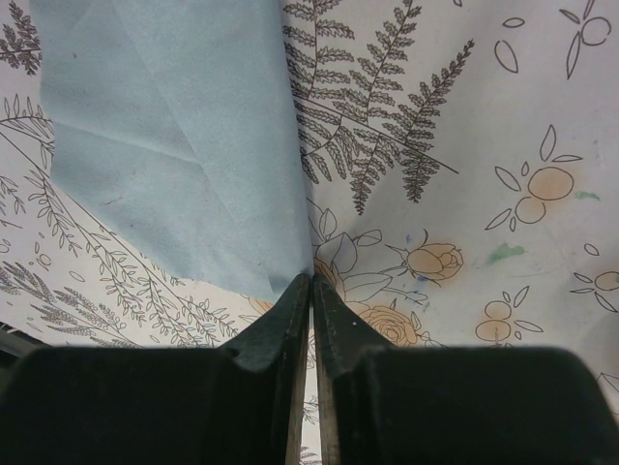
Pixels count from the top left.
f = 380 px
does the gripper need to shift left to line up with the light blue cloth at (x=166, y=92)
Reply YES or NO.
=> YES
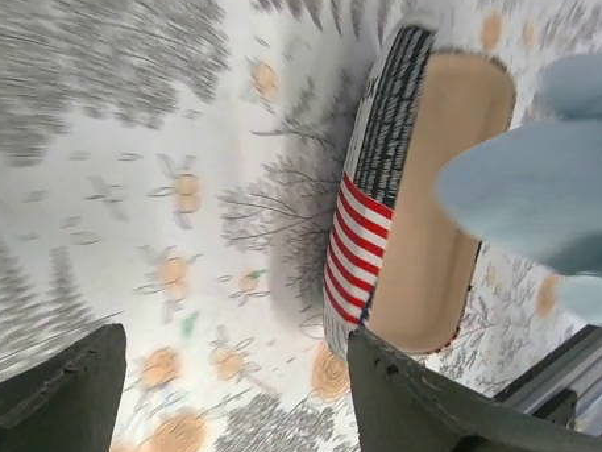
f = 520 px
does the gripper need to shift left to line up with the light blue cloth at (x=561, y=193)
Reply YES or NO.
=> NO
